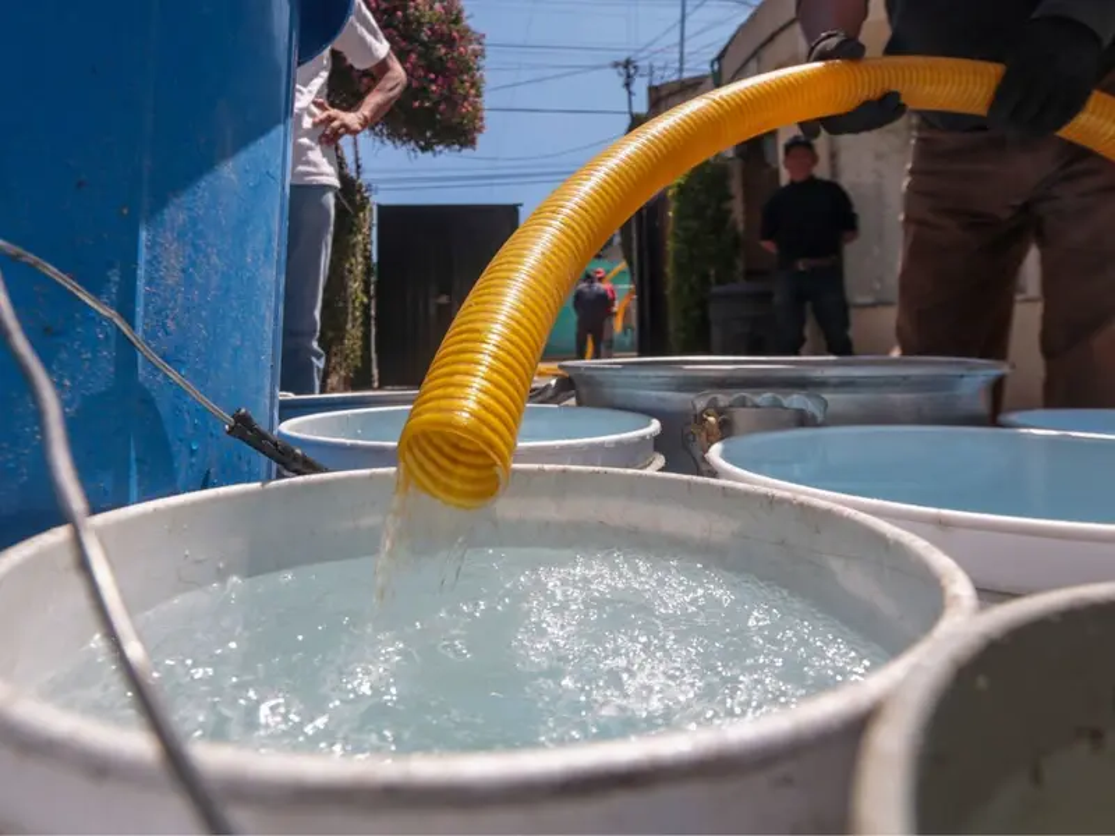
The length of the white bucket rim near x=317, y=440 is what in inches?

13.0 inches.

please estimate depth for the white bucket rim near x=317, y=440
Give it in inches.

37.6 inches.

